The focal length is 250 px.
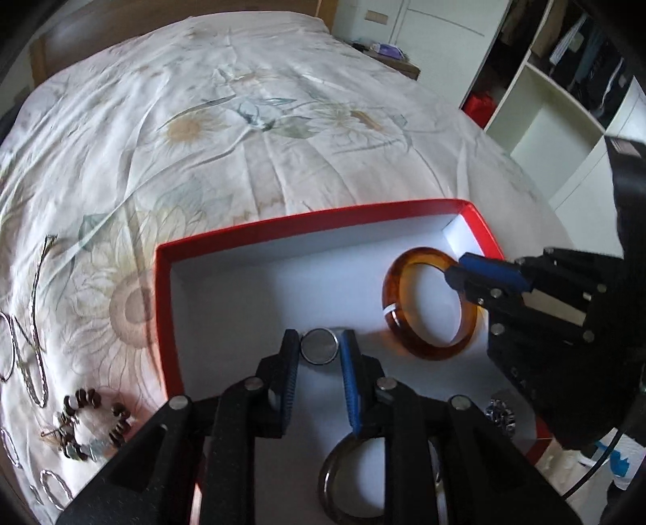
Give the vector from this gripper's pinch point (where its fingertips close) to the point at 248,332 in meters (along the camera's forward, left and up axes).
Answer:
(-0.007, 0.037, 0.003)

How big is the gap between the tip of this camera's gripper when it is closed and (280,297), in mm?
30

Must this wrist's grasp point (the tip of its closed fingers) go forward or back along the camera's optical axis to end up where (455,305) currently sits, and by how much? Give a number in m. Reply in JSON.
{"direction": "forward", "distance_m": 0.028}

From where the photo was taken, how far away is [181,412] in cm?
6.0

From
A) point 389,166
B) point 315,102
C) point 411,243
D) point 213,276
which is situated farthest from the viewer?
point 315,102

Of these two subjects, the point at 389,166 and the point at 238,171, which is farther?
the point at 389,166

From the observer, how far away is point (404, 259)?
0.156 meters

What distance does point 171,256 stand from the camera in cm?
10.2

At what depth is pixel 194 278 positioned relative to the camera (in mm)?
126

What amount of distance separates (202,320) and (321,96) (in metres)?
0.318

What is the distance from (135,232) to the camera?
14.0 centimetres

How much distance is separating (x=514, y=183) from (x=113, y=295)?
17.68 inches

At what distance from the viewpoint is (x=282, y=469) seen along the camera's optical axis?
95 mm

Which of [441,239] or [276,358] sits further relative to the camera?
[441,239]

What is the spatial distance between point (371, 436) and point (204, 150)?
0.787 feet

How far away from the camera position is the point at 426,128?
0.280 meters

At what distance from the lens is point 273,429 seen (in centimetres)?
6.7

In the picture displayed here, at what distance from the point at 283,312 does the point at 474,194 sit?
0.220 meters

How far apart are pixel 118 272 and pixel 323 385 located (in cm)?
14.8

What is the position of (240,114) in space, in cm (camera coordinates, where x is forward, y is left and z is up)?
(22.8, 8.9, 17.6)

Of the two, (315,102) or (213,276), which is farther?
(315,102)

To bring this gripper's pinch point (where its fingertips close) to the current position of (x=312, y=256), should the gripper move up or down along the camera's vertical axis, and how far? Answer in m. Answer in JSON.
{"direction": "up", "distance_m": 0.044}

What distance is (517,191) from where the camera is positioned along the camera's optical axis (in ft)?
0.785

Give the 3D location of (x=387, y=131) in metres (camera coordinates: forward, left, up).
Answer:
(0.251, -0.080, 0.166)

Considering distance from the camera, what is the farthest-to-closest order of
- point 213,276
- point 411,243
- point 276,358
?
point 411,243 → point 213,276 → point 276,358

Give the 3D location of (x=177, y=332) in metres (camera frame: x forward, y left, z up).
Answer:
(0.097, 0.064, -0.028)

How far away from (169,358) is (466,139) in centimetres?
42.8
